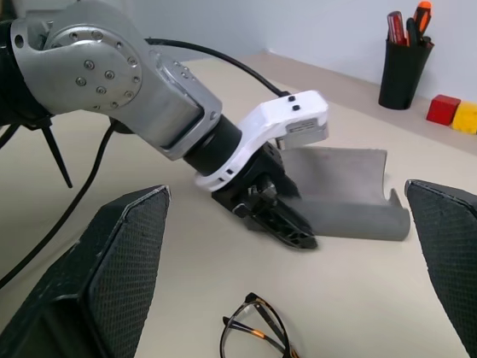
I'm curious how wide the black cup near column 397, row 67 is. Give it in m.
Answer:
0.066 m
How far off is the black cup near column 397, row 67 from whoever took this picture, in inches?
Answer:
23.3 in
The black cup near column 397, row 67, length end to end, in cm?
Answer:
11.2 cm
